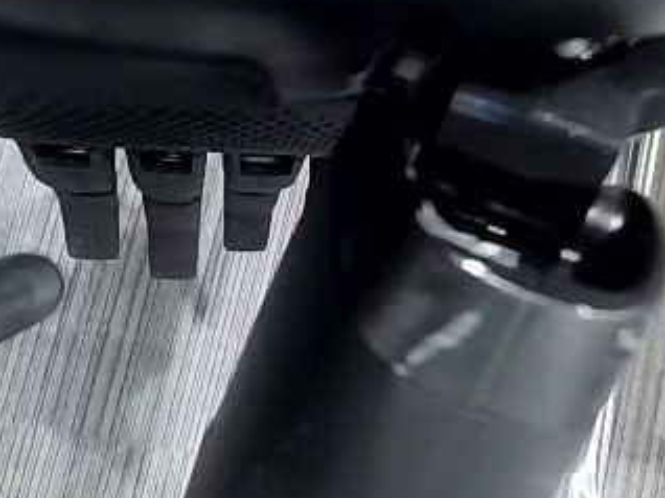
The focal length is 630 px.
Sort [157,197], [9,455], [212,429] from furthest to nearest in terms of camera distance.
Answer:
[9,455] → [157,197] → [212,429]

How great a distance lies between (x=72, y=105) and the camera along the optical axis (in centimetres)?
6.8

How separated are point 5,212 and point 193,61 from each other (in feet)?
1.884

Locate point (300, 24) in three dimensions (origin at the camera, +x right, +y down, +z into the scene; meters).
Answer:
(-0.003, -0.020, 0.057)

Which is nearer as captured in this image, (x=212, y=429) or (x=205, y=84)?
(x=205, y=84)

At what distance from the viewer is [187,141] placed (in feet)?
0.267

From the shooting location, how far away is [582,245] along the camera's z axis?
66mm

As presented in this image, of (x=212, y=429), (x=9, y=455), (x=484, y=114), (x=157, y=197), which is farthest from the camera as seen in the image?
(x=9, y=455)

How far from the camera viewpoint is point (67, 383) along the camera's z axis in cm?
57.7

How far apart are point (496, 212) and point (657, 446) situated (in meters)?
0.924

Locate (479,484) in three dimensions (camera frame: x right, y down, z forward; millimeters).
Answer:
(15, 24, 68)

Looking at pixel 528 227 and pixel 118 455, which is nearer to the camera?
pixel 528 227

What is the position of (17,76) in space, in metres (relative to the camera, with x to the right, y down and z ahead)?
(-0.031, -0.017, 0.061)

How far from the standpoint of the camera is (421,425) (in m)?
0.066

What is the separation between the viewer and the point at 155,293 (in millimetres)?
610

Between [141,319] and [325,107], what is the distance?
57.4 cm

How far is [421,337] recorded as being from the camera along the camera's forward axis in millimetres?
64

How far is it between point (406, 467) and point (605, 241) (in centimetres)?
3.0

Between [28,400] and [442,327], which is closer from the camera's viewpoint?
[442,327]

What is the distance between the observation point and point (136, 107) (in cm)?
6.9

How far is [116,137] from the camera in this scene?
0.081m

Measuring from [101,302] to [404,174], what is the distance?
1.893 feet
